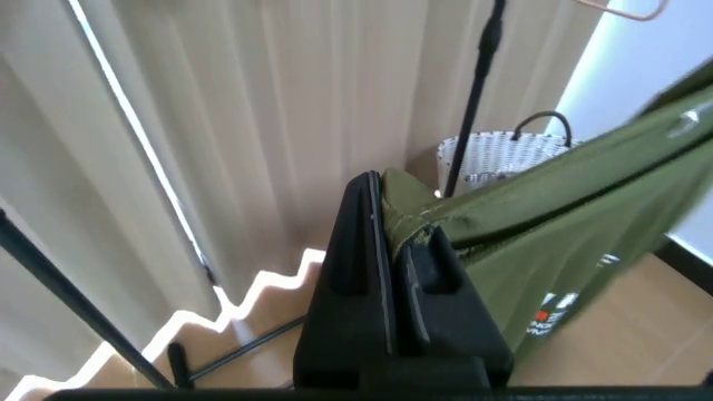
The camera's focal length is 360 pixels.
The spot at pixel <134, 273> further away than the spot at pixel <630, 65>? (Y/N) N
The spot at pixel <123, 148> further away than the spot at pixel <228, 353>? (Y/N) N
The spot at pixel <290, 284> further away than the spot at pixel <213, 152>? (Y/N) Y
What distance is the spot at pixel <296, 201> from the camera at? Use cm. 93.4 cm
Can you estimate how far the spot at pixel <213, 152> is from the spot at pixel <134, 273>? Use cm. 35.1 cm
